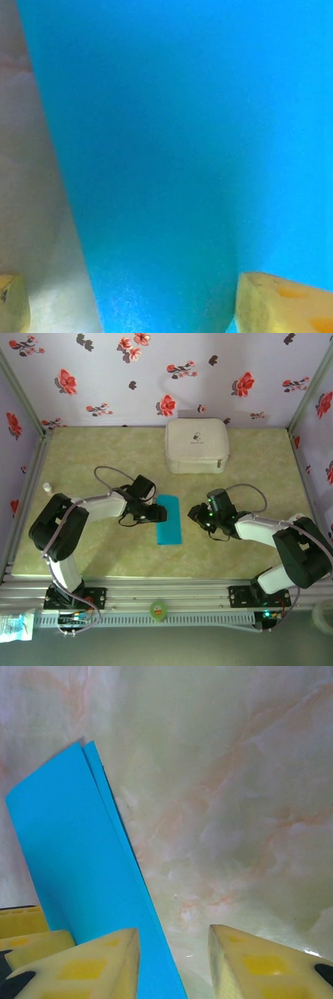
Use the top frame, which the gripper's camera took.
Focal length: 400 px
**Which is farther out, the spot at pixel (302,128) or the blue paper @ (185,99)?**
The spot at pixel (302,128) is further.

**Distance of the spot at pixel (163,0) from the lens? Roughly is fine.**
Close to 9 cm.

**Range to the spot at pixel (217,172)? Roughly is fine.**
That's 11 cm.

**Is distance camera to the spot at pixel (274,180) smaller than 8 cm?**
no

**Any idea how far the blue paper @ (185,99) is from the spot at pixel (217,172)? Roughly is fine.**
The distance is about 2 cm.

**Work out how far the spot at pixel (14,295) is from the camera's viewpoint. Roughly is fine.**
Roughly 9 cm from the viewpoint.

